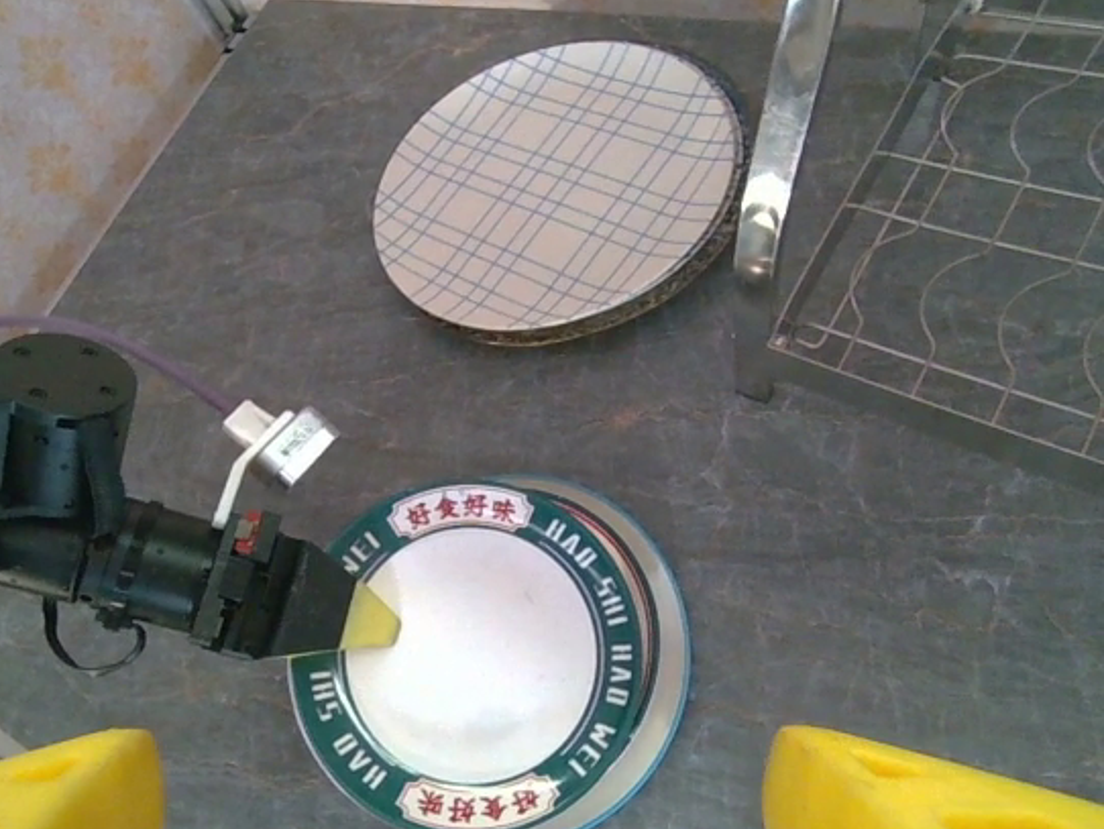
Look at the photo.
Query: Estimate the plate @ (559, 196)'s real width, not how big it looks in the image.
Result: about 256 millimeters
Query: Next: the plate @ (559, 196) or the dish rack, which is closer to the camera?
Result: the dish rack
